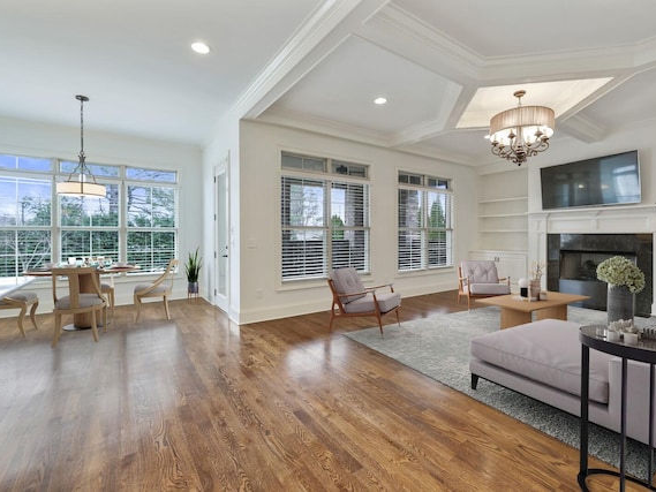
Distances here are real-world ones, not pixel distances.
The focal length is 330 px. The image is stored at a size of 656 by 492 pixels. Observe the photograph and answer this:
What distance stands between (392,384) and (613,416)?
1445mm

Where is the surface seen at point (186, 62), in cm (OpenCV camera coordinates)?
(-147, -191, 346)

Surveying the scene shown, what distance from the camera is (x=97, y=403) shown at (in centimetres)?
250

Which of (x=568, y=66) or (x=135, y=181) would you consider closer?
(x=568, y=66)

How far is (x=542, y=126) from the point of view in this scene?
354cm

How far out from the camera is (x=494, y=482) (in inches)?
63.8

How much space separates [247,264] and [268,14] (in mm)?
3029

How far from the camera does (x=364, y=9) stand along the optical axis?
93.0 inches

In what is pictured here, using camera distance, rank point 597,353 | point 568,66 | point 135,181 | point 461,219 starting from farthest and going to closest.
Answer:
point 461,219 → point 135,181 → point 568,66 → point 597,353

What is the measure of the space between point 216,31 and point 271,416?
322 centimetres

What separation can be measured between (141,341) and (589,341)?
14.0 feet

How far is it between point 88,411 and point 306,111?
4155 mm

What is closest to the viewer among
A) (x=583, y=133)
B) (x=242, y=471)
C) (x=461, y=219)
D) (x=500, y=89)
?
(x=242, y=471)

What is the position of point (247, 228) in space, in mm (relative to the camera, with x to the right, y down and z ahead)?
(-1142, -246, 4699)

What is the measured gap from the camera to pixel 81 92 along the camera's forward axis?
13.8 feet

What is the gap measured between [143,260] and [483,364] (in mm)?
6033

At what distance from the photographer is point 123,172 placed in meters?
6.02

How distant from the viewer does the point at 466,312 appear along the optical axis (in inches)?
202

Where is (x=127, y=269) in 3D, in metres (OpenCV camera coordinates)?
(-2.81, 0.32, 4.69)

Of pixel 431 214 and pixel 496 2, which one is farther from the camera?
pixel 431 214

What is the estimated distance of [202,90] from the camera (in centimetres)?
414

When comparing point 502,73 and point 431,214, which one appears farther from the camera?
point 431,214

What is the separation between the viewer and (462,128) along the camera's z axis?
498cm
